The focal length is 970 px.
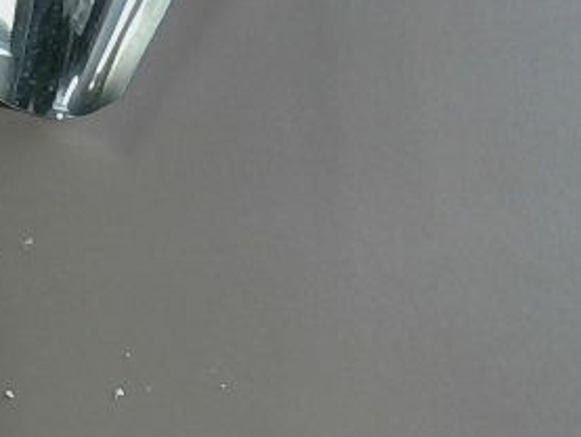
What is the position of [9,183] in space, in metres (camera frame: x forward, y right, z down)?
(0.343, -0.102, -0.013)

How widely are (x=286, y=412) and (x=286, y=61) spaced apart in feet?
0.42

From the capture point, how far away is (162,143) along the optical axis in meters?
0.35

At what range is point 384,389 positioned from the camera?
0.36m

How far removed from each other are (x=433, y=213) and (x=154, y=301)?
0.11 metres

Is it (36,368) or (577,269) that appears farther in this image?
(577,269)

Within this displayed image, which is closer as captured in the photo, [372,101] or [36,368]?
[36,368]

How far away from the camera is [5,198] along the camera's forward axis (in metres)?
0.34

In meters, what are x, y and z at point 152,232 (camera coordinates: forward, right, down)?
(0.349, -0.050, 0.005)

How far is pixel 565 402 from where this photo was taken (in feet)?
1.20

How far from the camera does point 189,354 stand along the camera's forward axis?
1.144ft

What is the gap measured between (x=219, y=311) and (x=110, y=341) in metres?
0.04

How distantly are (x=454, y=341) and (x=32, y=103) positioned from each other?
17.4cm

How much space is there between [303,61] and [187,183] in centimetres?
6.2

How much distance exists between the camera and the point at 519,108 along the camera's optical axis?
0.37 meters

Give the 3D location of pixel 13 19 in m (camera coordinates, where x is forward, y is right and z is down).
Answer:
(0.327, -0.095, -0.068)

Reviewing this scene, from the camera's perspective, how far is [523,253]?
368mm

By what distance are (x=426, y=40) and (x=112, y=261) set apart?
0.14 meters

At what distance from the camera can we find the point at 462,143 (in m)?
0.37

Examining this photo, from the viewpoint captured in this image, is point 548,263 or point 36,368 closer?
point 36,368

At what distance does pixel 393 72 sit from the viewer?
365 millimetres
